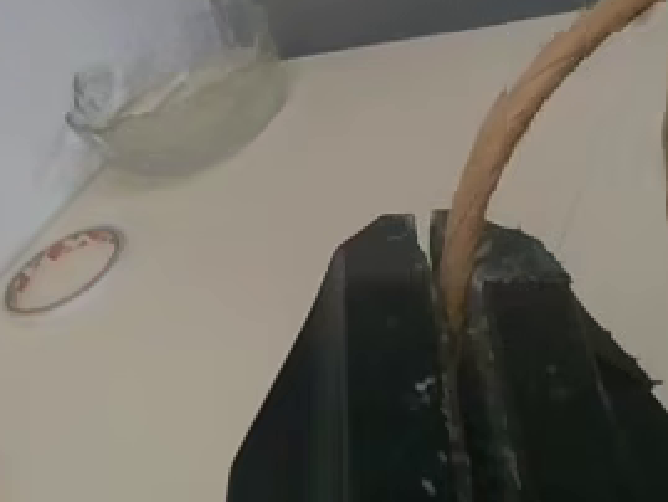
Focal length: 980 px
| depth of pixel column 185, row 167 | 71 cm |
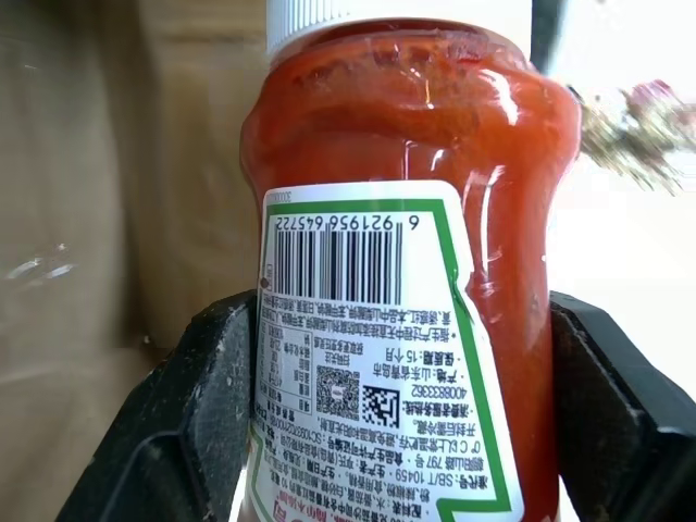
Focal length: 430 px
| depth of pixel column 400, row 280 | 6 cm |
